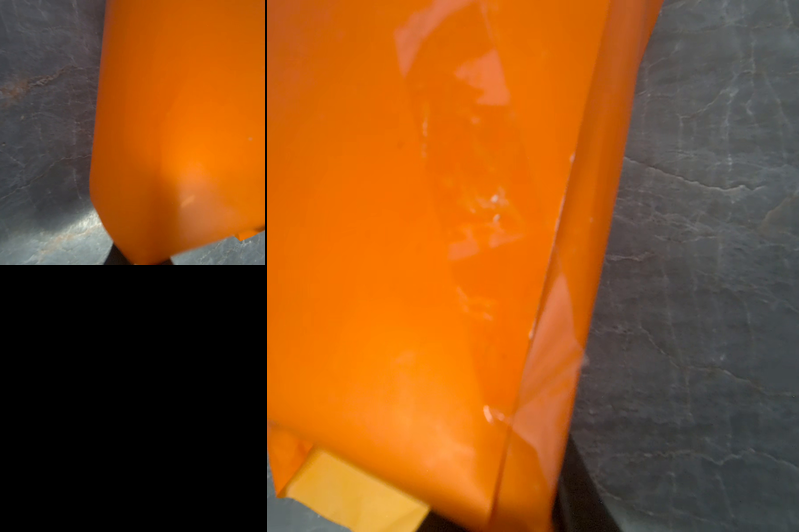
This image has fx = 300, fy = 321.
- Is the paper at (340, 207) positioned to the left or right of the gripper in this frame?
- Left.
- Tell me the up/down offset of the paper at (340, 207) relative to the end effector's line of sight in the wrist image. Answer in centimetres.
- Up: 6.9 cm.
